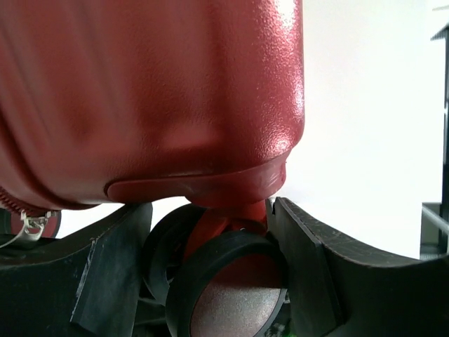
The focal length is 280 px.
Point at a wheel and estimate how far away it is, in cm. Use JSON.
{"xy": [228, 291], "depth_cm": 10.5}
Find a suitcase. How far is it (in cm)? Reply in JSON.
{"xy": [136, 101], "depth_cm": 8.9}
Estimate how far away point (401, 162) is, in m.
0.724
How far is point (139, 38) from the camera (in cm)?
8.2
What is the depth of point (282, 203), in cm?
13.0
